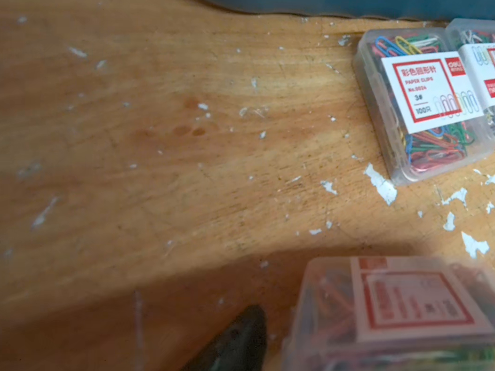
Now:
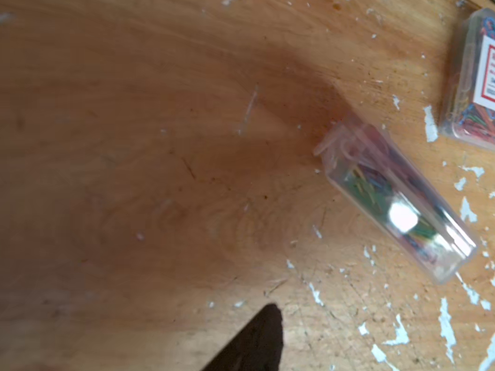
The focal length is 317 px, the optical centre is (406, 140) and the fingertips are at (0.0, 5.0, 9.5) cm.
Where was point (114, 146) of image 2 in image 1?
out of view
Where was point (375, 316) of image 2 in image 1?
out of view
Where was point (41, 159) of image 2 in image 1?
out of view
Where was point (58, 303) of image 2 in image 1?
out of view
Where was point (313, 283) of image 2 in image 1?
out of view
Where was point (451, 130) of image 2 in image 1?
[404, 177]
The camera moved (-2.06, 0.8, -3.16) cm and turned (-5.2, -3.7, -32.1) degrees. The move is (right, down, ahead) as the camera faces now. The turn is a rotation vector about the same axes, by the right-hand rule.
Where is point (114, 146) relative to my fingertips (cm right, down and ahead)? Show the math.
Same point in image 1: out of view, so can't triangulate
Depth by eye ≈ 11.1 cm
Right of the camera = (x - centre x) × depth / focal length = (114 - 406) × 11.1 / 317 = -10.2 cm
Down from the camera = (y - centre y) × depth / focal length = (146 - 140) × 11.1 / 317 = 0.2 cm
From the fingertips = (right, down, depth) - fingertips = (-10.2, 0.2, 11.1) - (0.0, 5.0, 9.5) = (-10.2, -4.8, 1.6) cm
Would closing now pinch that exact spot? no
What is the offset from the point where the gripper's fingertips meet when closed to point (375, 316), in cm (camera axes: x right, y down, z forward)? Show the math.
Same point in image 1: out of view, so can't triangulate
Depth by eye ≈ 15.9 cm
Right of the camera ≈ -1.6 cm
Down from the camera ≈ 8.3 cm
From the fingertips = (right, down, depth) - fingertips = (-1.6, 8.3, 15.9) - (0.0, 5.0, 9.5) = (-1.6, 3.3, 6.4) cm
Would closing now pinch that exact spot? no
